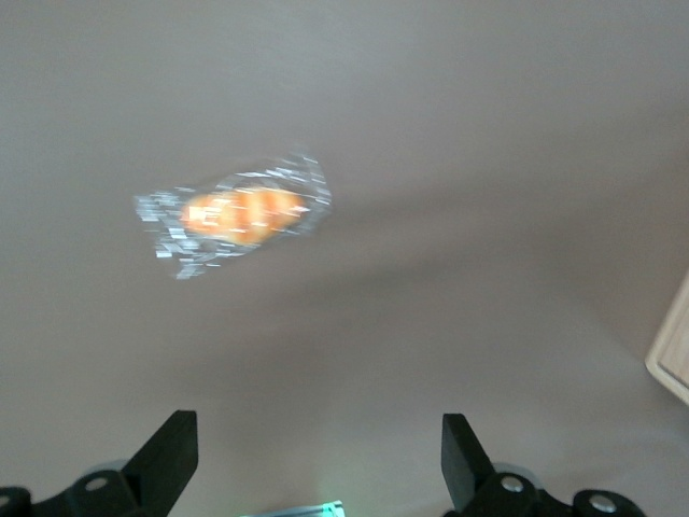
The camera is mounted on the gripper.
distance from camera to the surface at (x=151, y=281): 20.0 in
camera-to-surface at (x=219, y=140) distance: 17.9 in
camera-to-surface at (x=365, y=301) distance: 20.6 in
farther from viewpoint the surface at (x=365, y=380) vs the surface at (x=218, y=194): the surface at (x=365, y=380)
